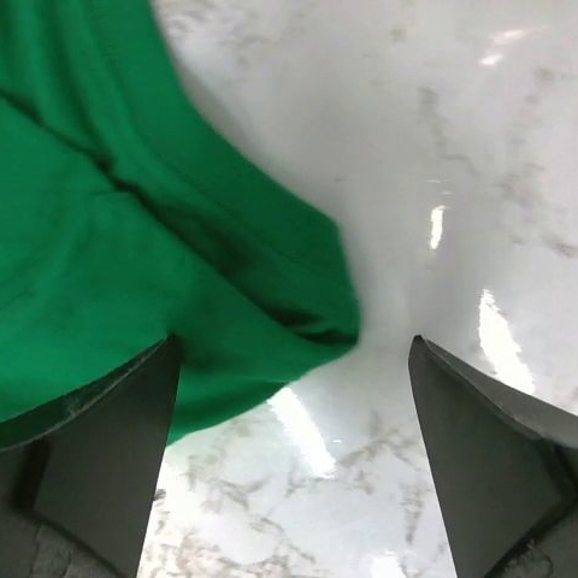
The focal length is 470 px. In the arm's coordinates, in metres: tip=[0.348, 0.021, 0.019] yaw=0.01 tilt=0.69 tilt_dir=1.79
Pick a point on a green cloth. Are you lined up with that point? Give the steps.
Green cloth: pixel (90, 225)
Spot straight below the gripper: (294, 352)
Error right in the picture ≈ -0.067 m
Error up in the picture ≈ 0.041 m
Picture right, in the arm's axes = (cos(yaw), sin(yaw)) = (cos(0.01), sin(0.01)) = (1.000, 0.010)
Picture up, in the arm's axes = (-sin(yaw), cos(yaw)) = (-0.010, 1.000)
Move = error right * picture right + error up * picture up = -0.067 * (1.000, 0.010) + 0.041 * (-0.010, 1.000) = (-0.067, 0.040) m
Goal = tip + move = (0.348, 0.021) + (-0.067, 0.040) = (0.281, 0.061) m
Length of the move = sqrt((-0.067)^2 + 0.040^2) = 0.078 m
Lined up (within 0.02 m)? 0.078 >= 0.02, so no
